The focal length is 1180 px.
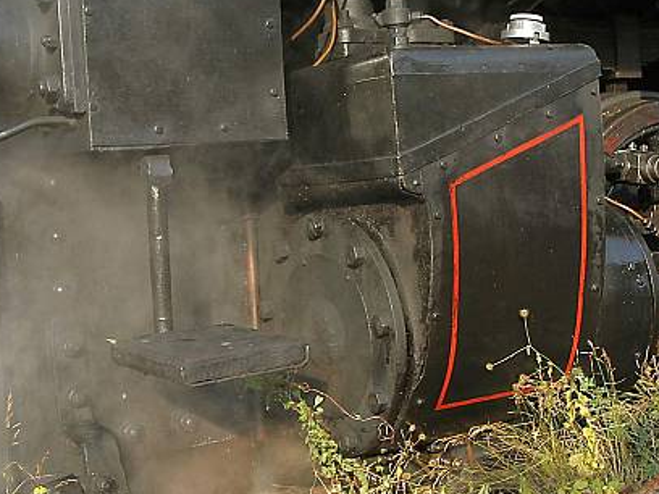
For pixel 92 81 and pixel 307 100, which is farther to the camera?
pixel 307 100

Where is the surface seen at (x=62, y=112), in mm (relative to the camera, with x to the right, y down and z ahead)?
(-612, -309, 2706)

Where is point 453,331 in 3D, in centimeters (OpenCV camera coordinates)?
(31, 21, 294)

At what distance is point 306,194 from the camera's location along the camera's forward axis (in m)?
3.19

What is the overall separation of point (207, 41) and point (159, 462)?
120 centimetres

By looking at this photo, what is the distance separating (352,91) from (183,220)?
70 centimetres

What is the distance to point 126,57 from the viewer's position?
2.70m

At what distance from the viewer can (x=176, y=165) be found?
10.9 ft

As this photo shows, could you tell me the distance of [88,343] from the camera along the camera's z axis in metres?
3.16

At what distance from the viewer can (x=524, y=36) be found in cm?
324

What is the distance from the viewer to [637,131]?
384 cm

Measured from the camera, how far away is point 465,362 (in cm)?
301

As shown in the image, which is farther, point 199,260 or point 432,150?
point 199,260

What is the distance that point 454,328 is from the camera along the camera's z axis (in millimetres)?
2944

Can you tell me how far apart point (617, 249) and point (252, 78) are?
123 cm

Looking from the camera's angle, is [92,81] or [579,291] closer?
[92,81]

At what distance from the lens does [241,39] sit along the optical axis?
2875 millimetres

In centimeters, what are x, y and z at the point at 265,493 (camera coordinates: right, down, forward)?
(-19, 73, 354)

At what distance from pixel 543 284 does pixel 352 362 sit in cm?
53

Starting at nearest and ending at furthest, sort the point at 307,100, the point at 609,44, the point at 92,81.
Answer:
the point at 92,81
the point at 307,100
the point at 609,44

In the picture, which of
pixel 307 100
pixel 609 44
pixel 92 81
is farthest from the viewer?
pixel 609 44

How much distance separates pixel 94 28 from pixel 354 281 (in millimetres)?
913

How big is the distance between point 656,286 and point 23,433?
1842 mm
